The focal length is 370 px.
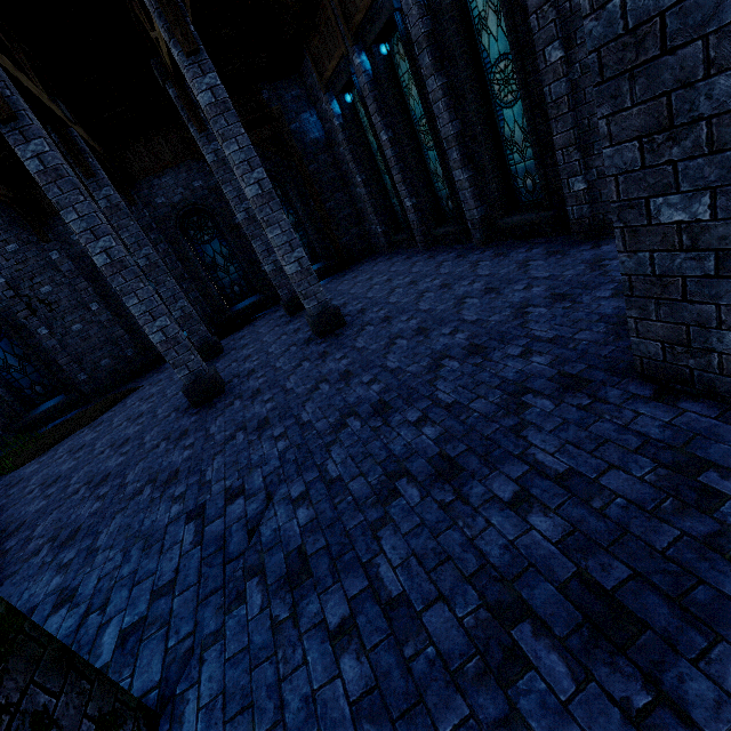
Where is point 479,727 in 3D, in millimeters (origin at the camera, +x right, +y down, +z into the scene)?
(537, 1708, 1727)

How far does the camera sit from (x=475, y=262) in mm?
8414

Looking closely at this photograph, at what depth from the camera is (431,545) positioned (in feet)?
8.70

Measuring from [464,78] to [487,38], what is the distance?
682 mm

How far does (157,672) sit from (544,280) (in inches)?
258

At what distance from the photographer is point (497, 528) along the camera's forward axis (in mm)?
2551

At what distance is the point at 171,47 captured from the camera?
20.6ft

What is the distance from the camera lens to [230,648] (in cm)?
262

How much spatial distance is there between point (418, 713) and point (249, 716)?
1.06 m

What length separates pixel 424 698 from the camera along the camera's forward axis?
1.91 metres

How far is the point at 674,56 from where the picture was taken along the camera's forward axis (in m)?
1.95

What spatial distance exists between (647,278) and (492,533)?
217 cm

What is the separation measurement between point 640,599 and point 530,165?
798 centimetres

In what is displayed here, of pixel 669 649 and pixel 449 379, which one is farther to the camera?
pixel 449 379

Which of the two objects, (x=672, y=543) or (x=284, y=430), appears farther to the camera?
(x=284, y=430)

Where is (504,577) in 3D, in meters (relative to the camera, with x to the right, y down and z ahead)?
(0.86, 1.31, 2.25)

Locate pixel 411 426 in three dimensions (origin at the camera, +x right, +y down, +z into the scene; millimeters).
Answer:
(506, 668, 3994)

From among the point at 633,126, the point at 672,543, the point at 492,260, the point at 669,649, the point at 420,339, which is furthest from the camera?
the point at 492,260

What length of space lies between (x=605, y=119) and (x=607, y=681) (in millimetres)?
3176

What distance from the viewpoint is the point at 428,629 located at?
2.18 meters

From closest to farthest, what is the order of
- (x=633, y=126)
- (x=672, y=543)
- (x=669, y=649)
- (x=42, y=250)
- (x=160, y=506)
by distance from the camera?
(x=669, y=649), (x=672, y=543), (x=633, y=126), (x=160, y=506), (x=42, y=250)

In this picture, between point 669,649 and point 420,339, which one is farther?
point 420,339

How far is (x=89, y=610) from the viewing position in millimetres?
3666
